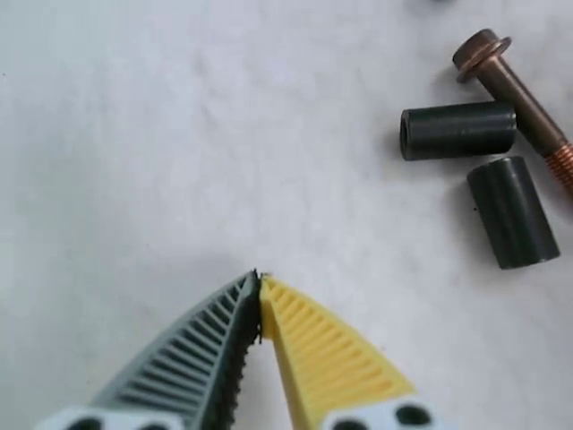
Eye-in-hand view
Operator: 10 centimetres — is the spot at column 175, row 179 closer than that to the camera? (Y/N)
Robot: N
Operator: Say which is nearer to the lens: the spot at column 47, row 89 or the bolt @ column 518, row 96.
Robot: bolt @ column 518, row 96
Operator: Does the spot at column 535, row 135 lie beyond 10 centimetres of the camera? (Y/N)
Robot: Y
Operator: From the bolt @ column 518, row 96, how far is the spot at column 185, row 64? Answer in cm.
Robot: 12.7
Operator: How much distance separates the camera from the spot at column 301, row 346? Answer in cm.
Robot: 9.8
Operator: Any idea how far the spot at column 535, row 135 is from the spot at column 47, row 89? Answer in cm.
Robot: 19.7
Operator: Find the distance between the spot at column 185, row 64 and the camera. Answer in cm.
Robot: 16.9
